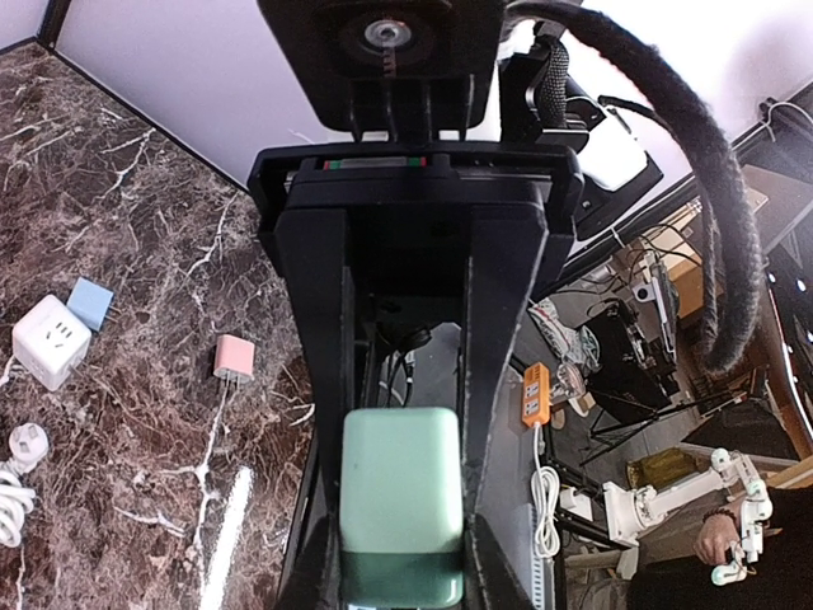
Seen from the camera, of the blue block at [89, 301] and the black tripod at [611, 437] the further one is the black tripod.
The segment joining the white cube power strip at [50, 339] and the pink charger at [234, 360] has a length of 204 millimetres.
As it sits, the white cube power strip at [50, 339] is 59 millimetres tall.
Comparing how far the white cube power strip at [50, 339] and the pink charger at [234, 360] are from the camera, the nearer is the white cube power strip.
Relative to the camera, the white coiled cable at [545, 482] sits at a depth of 738 millimetres.
